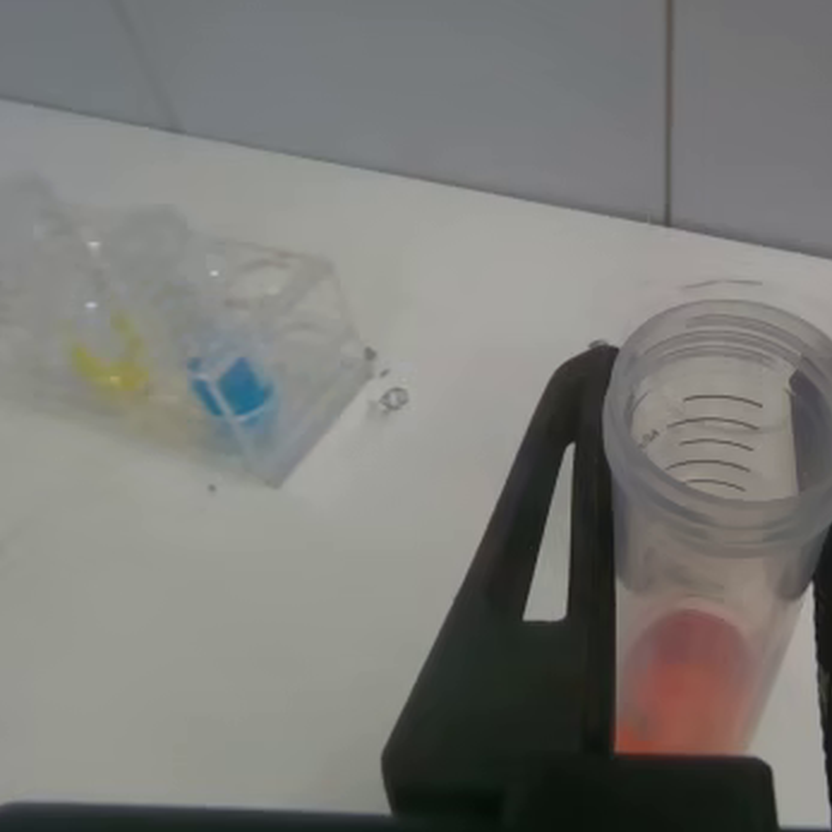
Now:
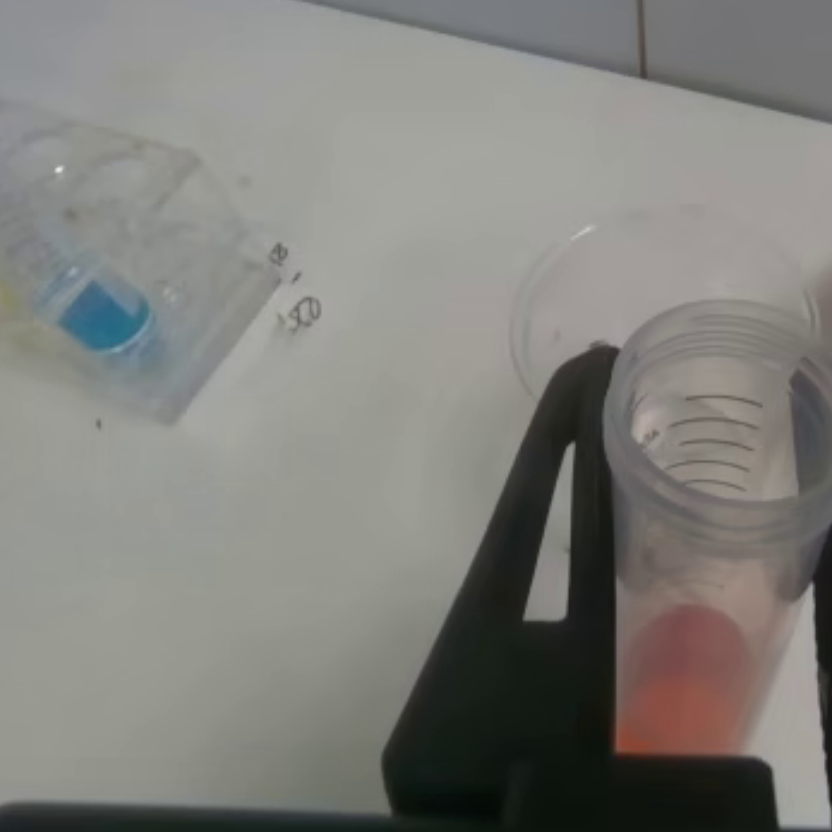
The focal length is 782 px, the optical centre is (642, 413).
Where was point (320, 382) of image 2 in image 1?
[409, 452]
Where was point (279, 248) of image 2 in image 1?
[368, 350]
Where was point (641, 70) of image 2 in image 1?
[666, 220]
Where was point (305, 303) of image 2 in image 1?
[394, 392]
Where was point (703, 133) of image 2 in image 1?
[721, 264]
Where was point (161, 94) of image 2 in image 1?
[262, 239]
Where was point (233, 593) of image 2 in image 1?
[338, 622]
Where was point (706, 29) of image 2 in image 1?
[721, 186]
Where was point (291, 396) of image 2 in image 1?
[384, 463]
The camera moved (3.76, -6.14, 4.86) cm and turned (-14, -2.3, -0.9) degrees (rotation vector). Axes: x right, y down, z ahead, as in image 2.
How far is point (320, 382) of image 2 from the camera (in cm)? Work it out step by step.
Same point in image 1: (409, 452)
Lens distortion: small
Corrected for the turn = (409, 452) rotated by (14, 2.3, 0.9) degrees = (440, 256)
Shift in y = 256 - 382 = -126 px
Pixels from centre = 256 - 413 = -157 px
Depth = (focal length * move down - pixels from centre * move ahead) / shift = (782 * (-6.14) - (-157) * 4.86) / (-126) = (-4801.48 - (-763.02)) / (-126) = -4038.46 / (-126) = 32.1 cm
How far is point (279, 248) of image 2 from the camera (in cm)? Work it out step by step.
Same point in image 1: (368, 350)
Lens distortion: small
Corrected for the turn = (368, 350) rotated by (14, 2.3, 0.9) degrees = (392, 148)
Shift in x = 392 - 279 = 113 px
Pixels from centre = 392 - 642 = -250 px
Depth = (focal length * move right - pixels from centre * move ahead) / shift = (782 * 3.76 - (-250) * 4.86) / 113 = (2940.32 - (-1215)) / 113 = 4155.32 / 113 = 36.8 cm
